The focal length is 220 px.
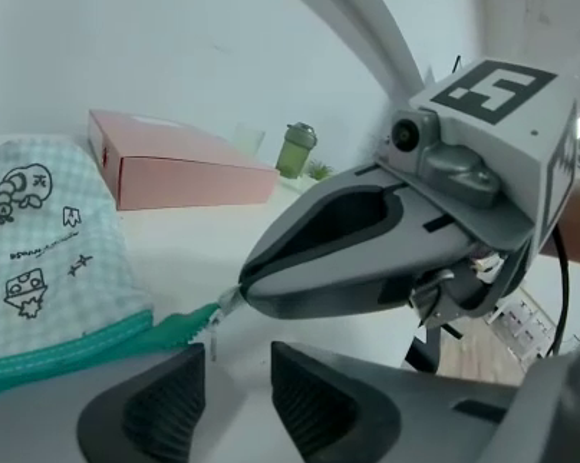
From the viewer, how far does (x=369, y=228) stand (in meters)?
0.098

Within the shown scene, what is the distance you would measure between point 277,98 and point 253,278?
79.8cm

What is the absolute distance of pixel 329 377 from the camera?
2.66 inches

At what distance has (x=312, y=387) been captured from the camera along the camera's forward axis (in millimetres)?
71

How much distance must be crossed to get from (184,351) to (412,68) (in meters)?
1.472

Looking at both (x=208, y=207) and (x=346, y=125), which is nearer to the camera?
(x=208, y=207)

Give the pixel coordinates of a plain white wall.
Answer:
(211, 17)

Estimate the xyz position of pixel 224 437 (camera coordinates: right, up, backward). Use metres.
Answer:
(-0.025, -0.097, -0.074)

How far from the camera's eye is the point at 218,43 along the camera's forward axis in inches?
18.60

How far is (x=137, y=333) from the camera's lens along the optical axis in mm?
77

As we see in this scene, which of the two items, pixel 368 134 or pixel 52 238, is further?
pixel 368 134

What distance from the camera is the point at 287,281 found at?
3.54 inches

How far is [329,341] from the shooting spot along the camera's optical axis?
166 mm

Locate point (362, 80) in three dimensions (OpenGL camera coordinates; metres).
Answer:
(0.386, 0.734, -0.965)

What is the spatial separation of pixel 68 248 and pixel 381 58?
4.601 feet

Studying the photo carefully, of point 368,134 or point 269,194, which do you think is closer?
point 269,194

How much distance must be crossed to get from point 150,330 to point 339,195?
12.5cm

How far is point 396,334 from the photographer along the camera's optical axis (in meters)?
0.221
